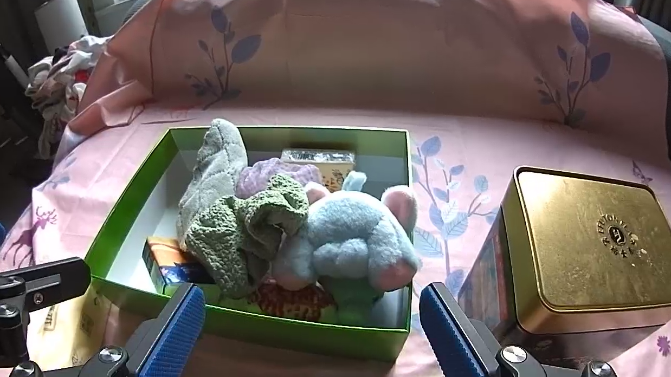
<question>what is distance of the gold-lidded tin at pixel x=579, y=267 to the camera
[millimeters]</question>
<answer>121</answer>
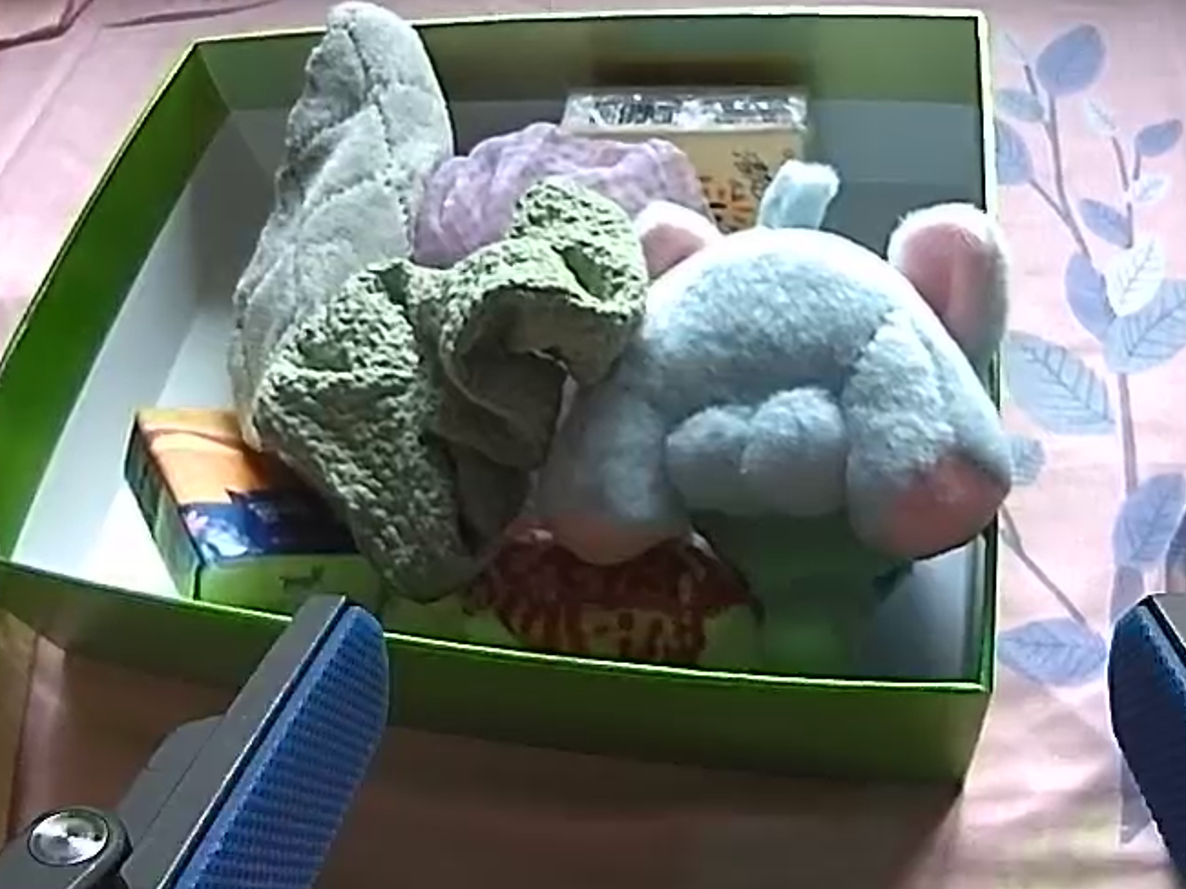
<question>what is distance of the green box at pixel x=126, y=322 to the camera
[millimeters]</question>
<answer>332</answer>
